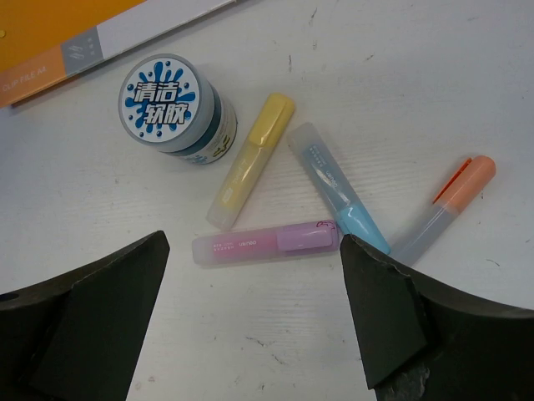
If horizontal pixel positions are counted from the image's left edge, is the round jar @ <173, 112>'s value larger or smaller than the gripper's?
smaller
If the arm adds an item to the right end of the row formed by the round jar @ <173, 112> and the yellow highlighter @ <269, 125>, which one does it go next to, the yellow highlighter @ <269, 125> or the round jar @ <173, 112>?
the yellow highlighter
